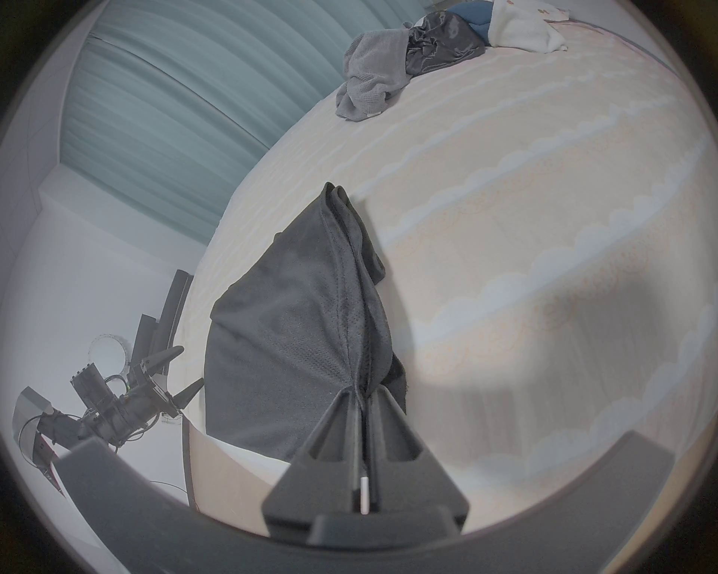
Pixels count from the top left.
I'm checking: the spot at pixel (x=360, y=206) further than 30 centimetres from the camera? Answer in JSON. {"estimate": false}
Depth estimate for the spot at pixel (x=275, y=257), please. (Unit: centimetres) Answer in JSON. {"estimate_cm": 19.9}
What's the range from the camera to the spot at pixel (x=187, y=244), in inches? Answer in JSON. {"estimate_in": 75.1}
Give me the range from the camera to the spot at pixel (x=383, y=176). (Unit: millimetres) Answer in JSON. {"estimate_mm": 171}
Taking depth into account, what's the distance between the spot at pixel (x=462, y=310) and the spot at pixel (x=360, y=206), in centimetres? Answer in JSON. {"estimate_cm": 13.2}
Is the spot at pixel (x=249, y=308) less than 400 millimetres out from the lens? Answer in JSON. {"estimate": true}
